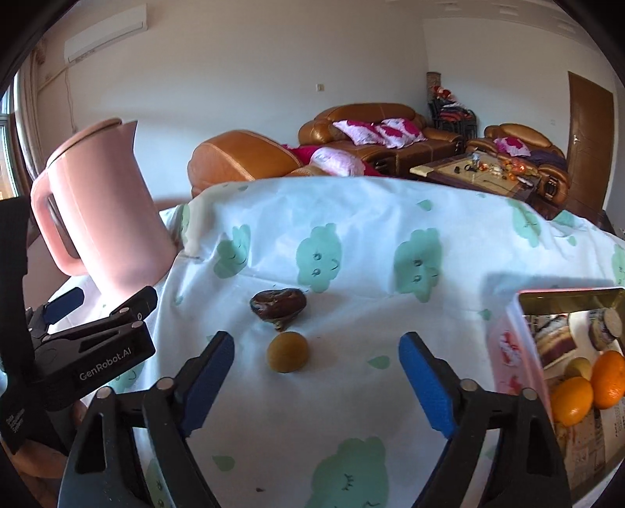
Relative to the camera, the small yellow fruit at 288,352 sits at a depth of 14.5 cm.
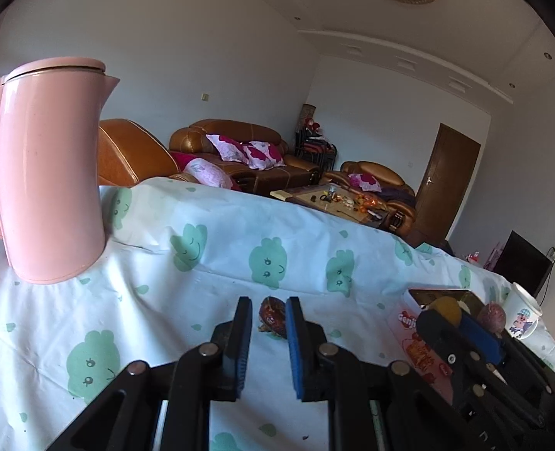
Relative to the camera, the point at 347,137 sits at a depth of 412.3 cm.
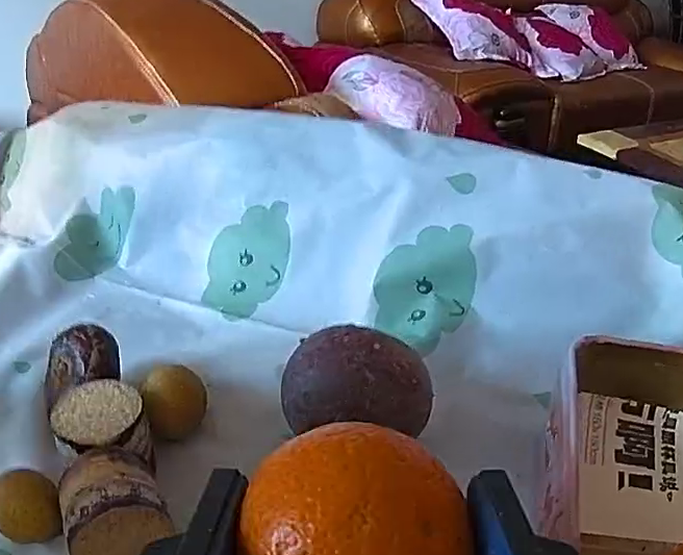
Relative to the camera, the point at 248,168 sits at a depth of 33.1 cm.
